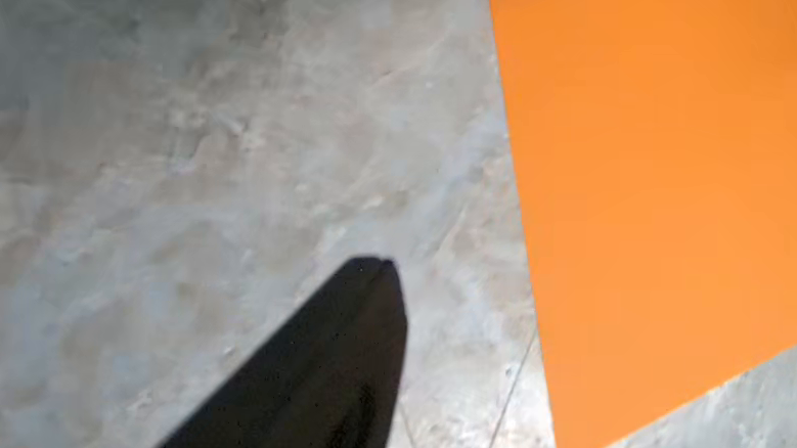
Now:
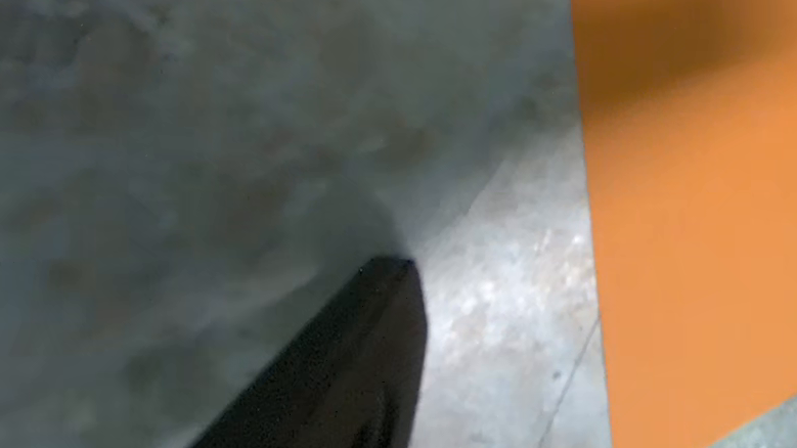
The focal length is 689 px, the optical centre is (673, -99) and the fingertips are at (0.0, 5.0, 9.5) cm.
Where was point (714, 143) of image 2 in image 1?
[618, 194]
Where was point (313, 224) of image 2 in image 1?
[335, 256]
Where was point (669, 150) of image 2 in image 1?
[583, 200]
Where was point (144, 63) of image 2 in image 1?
[235, 154]
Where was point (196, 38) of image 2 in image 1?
[265, 136]
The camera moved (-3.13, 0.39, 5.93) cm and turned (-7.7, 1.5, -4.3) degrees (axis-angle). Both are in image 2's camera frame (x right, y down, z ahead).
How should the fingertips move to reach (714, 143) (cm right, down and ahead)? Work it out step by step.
In image 1: (618, 194)
Lens distortion: small
Corrected for the turn = (618, 194) rotated by (7.7, -1.5, 4.3) degrees = (585, 85)
Shift in x = 585 - 714 = -129 px
Pixels from centre = 585 - 673 = -88 px
Depth = (focal length · move right - pixels from centre · move ahead) / shift = (689 · (-3.13) - (-88) · 5.93) / (-129) = (-2156.57 - (-521.84)) / (-129) = -1634.73 / (-129) = 12.7 cm
Right of the camera ≈ 0.8 cm
Down from the camera ≈ 4.2 cm
From the fingertips = (right, down, depth) - fingertips = (0.8, 4.2, 12.7) - (0.0, 5.0, 9.5) = (0.8, -0.8, 3.2) cm
Would closing now pinch that exact spot? no
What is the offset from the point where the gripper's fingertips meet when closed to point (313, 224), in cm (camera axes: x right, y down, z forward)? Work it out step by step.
In image 1: (335, 256)
Lens distortion: small, but non-square pixels can throw off triangulation
Depth ≈ 9.6 cm
Right of the camera ≈ -5.0 cm
Down from the camera ≈ 4.2 cm
From the fingertips = (right, down, depth) - fingertips = (-5.0, 4.2, 9.6) - (0.0, 5.0, 9.5) = (-5.0, -0.8, 0.1) cm
Would closing now pinch that exact spot? no
